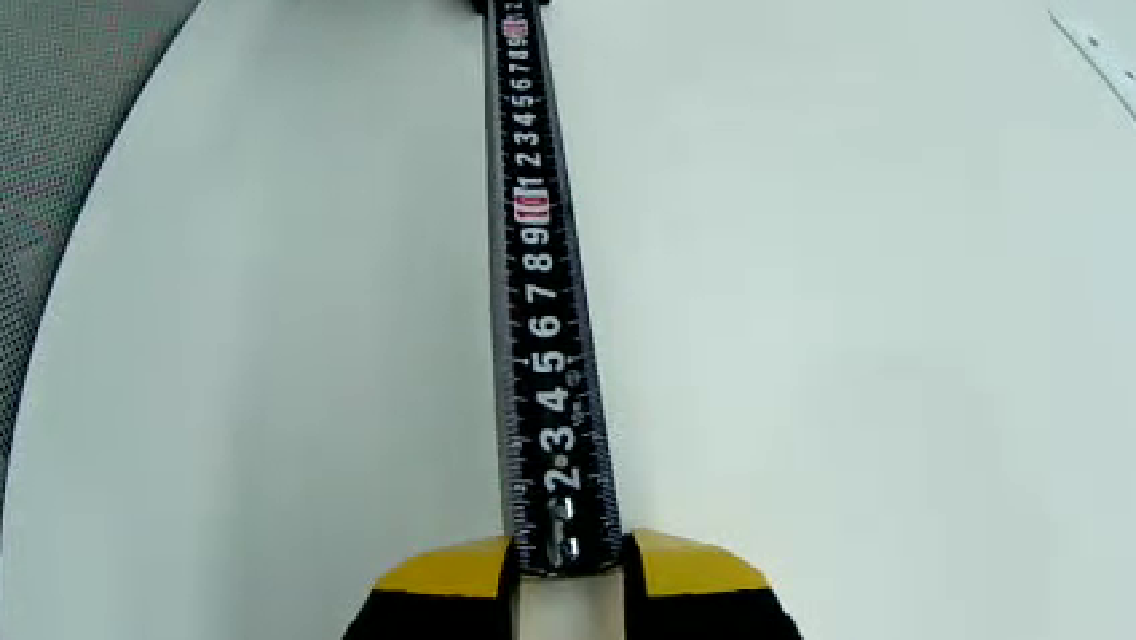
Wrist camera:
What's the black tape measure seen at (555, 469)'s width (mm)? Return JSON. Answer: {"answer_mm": 22}
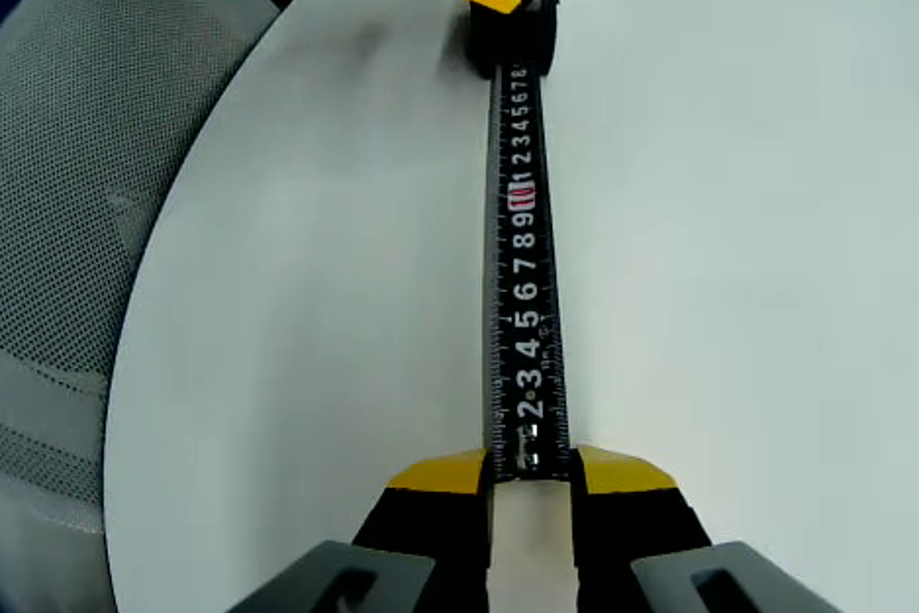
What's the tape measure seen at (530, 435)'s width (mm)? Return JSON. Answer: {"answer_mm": 22}
